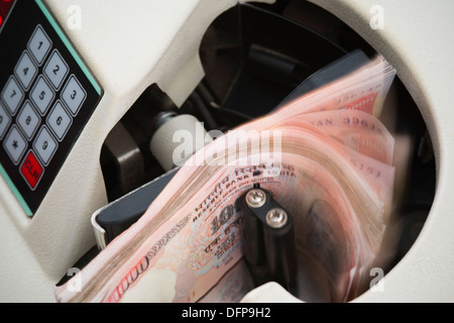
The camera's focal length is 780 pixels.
range to the keypad button at (44, 145): 27 cm
depth of the white roller at (178, 140): 29 cm
the red button on keypad at (31, 170) distance to camera: 27 cm
the point at (261, 37)-the point at (171, 35) closer to camera: The point at (171, 35)
